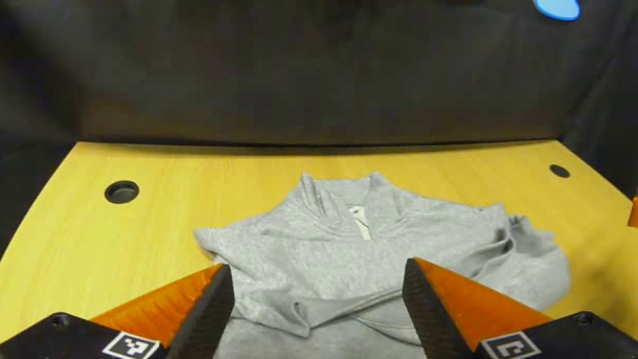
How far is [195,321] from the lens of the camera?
9.9cm

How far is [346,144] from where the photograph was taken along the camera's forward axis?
571mm

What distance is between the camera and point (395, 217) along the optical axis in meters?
0.436

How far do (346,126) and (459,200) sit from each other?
0.227 m

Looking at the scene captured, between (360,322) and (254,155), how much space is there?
338mm

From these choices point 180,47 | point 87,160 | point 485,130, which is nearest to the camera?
point 180,47

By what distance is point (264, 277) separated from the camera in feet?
1.085

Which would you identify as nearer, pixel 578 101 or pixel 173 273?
pixel 173 273

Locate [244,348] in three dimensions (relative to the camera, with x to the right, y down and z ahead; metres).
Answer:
(-0.064, 0.172, 0.258)

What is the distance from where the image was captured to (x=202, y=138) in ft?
1.657

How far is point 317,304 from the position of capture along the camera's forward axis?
311 mm

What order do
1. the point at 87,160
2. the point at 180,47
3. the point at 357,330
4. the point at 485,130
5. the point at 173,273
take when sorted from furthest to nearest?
the point at 485,130 > the point at 87,160 > the point at 180,47 > the point at 173,273 > the point at 357,330

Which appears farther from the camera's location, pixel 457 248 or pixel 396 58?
pixel 396 58

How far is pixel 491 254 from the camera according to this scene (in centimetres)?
37.7

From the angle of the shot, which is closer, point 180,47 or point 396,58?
point 180,47

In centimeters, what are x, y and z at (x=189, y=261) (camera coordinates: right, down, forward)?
(-14.2, 10.8, 34.6)

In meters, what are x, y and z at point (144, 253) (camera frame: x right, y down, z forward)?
(-0.197, 0.104, 0.340)

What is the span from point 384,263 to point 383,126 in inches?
10.95

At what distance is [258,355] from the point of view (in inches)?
9.98

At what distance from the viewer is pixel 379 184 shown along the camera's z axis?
18.95 inches

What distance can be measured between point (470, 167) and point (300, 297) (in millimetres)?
409

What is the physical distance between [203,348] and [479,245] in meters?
0.383

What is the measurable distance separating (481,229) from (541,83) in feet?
1.275
